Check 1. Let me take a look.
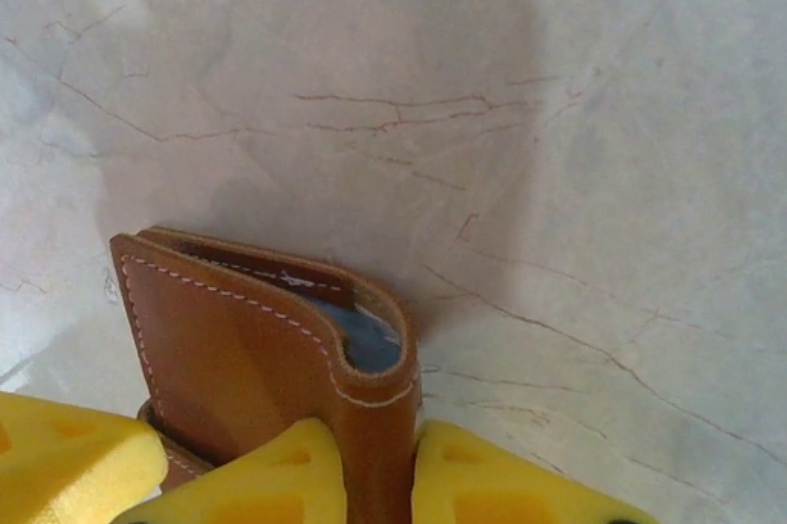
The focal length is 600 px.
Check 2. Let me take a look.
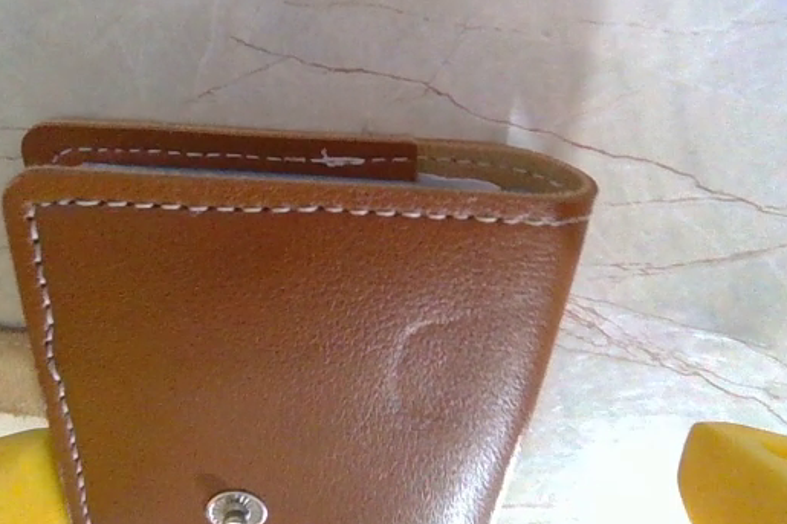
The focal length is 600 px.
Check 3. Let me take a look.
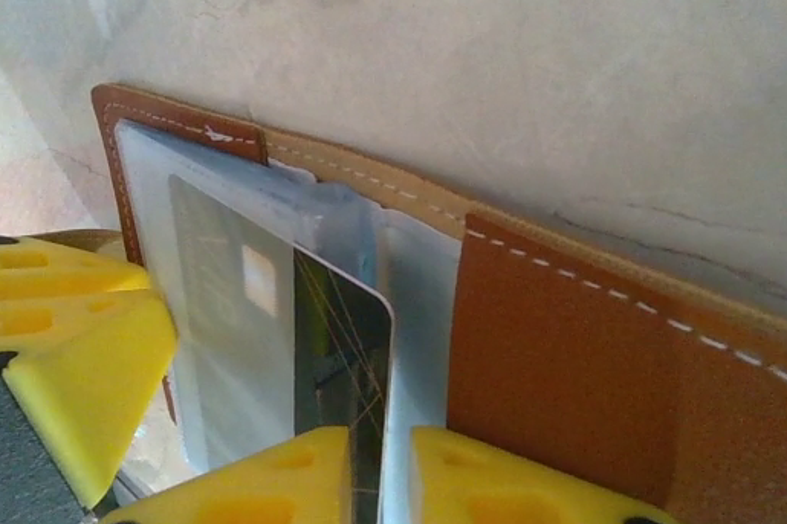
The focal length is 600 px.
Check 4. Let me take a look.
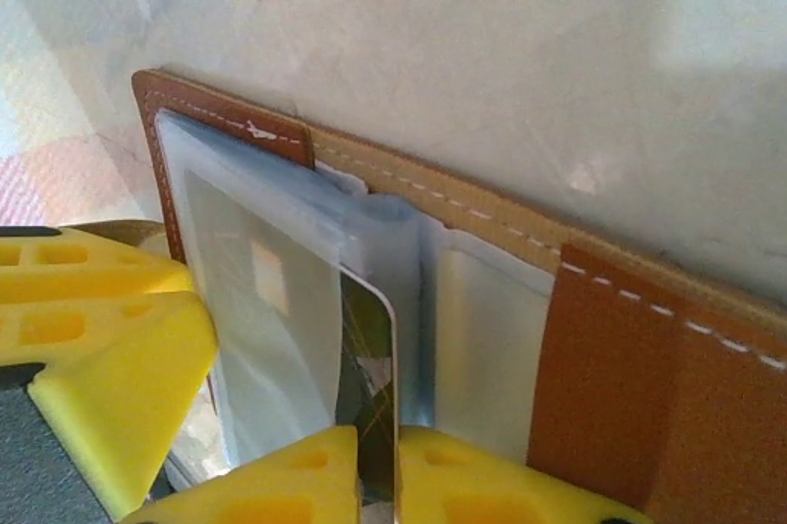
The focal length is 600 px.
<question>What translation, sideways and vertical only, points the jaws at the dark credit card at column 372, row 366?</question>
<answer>0.1 centimeters to the left; 2.0 centimeters up.</answer>
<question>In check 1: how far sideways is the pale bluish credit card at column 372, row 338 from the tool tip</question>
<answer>0.1 centimeters to the left.</answer>
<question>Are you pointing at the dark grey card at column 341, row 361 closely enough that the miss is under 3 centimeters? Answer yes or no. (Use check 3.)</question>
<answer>Yes.</answer>
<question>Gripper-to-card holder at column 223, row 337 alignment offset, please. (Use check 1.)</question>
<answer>2.5 centimeters to the left; 1.4 centimeters up.</answer>
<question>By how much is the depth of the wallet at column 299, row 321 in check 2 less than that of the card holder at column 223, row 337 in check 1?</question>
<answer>2.1 centimeters.</answer>
